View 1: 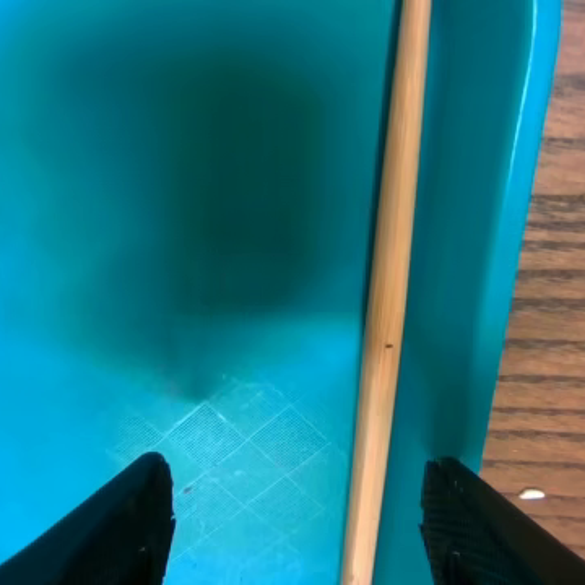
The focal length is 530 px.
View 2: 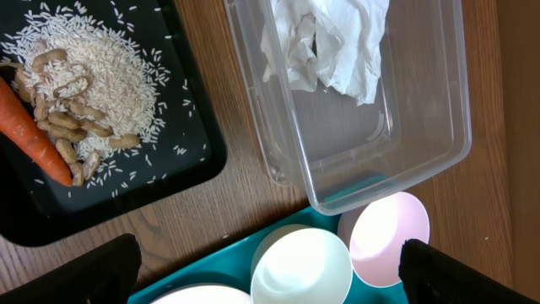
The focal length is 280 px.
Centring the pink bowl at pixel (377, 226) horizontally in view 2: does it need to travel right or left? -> left
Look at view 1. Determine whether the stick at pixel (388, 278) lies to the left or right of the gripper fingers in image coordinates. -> right
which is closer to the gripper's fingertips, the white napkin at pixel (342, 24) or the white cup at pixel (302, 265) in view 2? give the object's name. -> the white napkin
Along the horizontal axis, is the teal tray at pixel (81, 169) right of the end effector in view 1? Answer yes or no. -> no
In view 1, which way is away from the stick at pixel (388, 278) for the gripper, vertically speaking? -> down
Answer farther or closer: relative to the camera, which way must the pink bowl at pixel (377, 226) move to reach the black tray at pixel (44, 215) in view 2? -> closer
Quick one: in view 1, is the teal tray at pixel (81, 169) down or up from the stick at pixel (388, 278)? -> up
